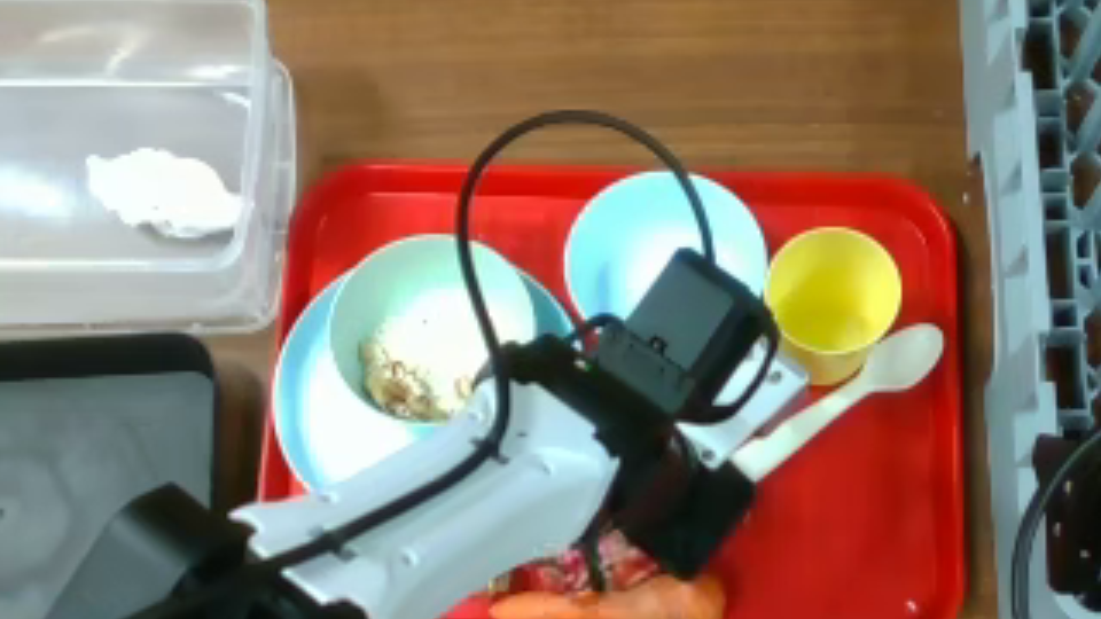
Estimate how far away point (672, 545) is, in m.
0.808
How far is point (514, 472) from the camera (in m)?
0.574
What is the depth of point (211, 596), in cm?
48.9
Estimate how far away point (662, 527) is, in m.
0.794
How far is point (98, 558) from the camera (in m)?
0.463
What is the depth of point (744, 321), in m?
0.720
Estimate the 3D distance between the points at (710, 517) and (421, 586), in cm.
31.5
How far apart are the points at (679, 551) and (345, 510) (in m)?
0.316
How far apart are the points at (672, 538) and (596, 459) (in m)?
0.211
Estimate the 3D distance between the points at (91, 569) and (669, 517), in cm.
36.3
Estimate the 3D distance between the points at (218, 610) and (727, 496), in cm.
36.2
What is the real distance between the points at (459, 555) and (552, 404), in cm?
10.7
